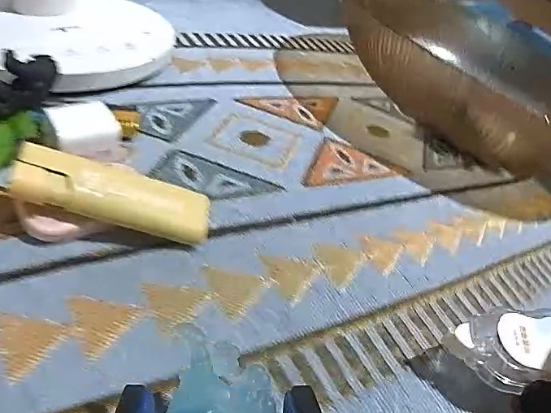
**After a quarter turn to the right, which edge would the golden bowl at <479, 104> be closer to, the top or bottom?**
Bottom.

**To tow the golden bowl at <479, 104> further from the centre of the photo, which side of it should the rope be tied to, left or right?**
Right.

**To push the yellow case at <119, 196> off the nearer of the photo's left and right edges, which side of it do I poke, right or left?**
Right.

